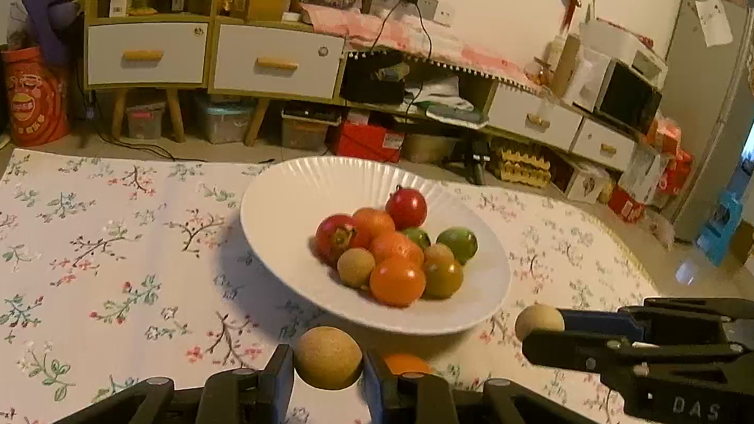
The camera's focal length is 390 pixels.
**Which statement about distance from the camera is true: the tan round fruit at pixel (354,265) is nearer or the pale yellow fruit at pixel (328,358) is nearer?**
the pale yellow fruit is nearer

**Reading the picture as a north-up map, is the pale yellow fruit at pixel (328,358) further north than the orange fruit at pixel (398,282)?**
no

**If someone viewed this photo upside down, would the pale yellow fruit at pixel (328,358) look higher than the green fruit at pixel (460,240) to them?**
yes

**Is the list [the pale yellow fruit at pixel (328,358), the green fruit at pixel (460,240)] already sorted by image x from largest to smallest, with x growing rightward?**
no

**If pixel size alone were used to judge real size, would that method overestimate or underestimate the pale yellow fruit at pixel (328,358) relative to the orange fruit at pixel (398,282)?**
overestimate

